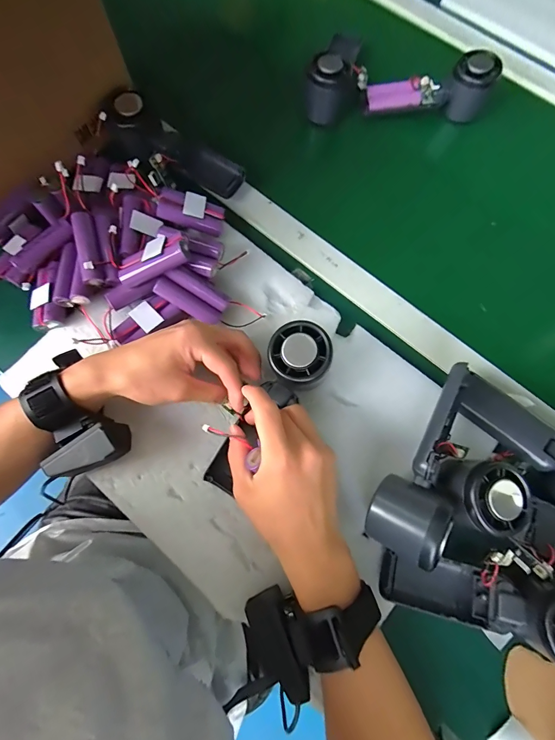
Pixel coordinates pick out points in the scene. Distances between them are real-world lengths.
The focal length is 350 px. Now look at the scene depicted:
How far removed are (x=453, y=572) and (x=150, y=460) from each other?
0.277m

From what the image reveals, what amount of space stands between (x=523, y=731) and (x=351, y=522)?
19.5 centimetres

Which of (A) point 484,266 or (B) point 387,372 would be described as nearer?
(B) point 387,372

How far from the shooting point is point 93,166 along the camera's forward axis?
1.333 feet

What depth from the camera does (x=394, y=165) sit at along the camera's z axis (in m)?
0.516

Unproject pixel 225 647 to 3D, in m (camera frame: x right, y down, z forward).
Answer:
(-0.063, 0.340, 0.420)

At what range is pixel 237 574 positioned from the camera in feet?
0.957

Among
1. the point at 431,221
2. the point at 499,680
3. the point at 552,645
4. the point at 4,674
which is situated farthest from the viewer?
the point at 431,221

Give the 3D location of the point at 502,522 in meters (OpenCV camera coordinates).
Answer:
(0.173, 0.117, 0.263)

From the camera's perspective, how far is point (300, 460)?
24.5cm

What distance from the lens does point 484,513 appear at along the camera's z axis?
0.260 meters

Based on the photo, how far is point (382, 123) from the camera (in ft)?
1.554

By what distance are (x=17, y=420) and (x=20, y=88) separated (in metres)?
0.297

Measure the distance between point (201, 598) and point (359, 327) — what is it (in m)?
0.388

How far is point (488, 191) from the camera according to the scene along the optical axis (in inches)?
19.99

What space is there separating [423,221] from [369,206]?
3.50 inches

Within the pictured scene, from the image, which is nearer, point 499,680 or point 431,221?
point 499,680

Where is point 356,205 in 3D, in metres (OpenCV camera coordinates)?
(0.126, -0.262, 0.556)

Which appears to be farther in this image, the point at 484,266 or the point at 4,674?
the point at 484,266

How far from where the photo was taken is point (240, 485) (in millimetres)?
269

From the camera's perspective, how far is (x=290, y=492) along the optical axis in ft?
0.804

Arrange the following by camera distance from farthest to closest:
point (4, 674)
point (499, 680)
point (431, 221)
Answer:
point (431, 221)
point (499, 680)
point (4, 674)

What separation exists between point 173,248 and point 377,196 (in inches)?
15.00
